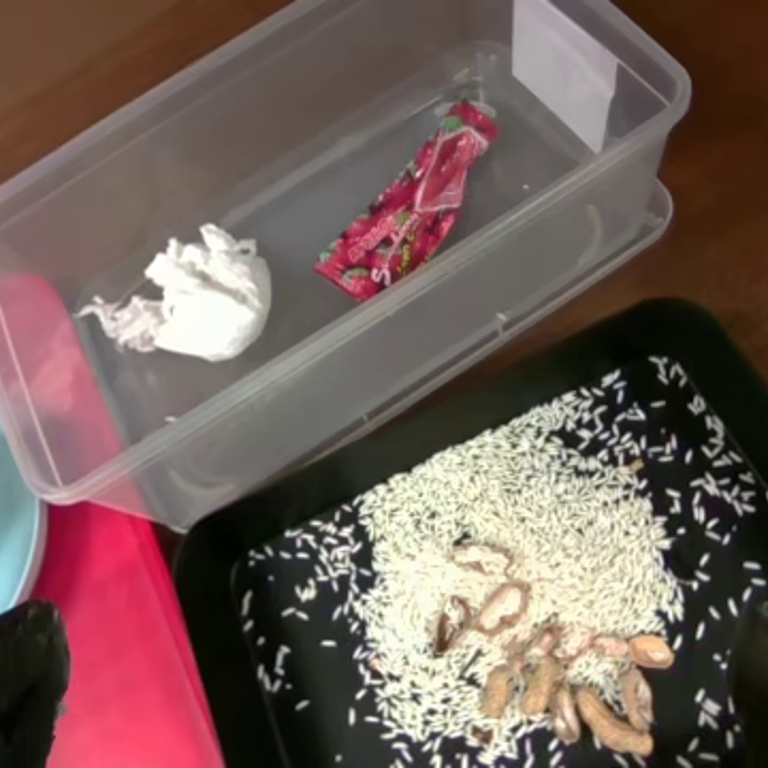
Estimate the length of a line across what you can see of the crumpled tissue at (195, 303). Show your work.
Real size ≈ 8.5 cm
Edge pixels: (137, 350), (258, 254)
Size in pixels = √((258 - 137)² + (350 - 254)²) = 154 px
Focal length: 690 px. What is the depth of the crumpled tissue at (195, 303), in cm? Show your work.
Depth = focal length × real size / size in pixels = 690 × 8.5 / 154 = 38.1 cm
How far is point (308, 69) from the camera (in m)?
0.38
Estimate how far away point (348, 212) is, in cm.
41.7
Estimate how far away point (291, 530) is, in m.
0.34
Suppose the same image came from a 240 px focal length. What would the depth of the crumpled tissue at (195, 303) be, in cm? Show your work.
Depth = focal length × real size / size in pixels = 240 × 8.5 / 154 = 13.2 cm
